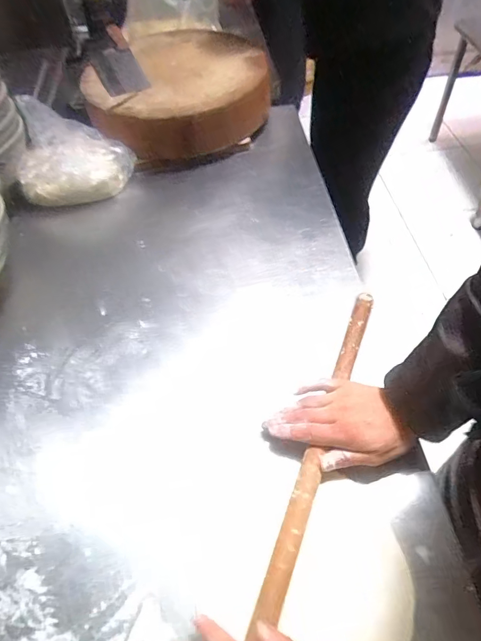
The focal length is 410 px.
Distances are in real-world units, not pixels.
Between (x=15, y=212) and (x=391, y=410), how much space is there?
0.745m

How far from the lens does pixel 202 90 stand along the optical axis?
35.05 inches

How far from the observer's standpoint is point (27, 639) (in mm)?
404

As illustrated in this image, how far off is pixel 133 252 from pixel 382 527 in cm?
56.0

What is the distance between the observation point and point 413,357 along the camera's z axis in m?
0.465

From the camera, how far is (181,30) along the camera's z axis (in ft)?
3.414

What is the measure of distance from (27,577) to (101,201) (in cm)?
65.1

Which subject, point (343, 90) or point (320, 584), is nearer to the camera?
point (320, 584)

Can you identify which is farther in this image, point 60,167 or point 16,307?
point 60,167

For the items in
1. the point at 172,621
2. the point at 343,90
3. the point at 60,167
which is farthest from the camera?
the point at 343,90

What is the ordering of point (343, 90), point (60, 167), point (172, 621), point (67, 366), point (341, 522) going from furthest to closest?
1. point (343, 90)
2. point (60, 167)
3. point (67, 366)
4. point (341, 522)
5. point (172, 621)

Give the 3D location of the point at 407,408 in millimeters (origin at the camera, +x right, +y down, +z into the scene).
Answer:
(182, 95, 449)

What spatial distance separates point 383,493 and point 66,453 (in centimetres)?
38.3

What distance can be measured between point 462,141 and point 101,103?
1.874 metres

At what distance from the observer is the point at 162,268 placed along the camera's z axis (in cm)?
69.6

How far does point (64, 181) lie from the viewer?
78.6cm

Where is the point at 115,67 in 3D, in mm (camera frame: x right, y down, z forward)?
(-280, -568, 932)

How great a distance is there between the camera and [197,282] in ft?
2.237

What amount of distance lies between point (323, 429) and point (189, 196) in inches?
21.41

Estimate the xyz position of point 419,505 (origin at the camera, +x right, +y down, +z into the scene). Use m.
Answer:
(0.194, 0.200, 0.446)

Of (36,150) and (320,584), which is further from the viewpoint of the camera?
(36,150)

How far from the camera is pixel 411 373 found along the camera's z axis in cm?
45.6

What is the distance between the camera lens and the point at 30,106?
0.800 metres
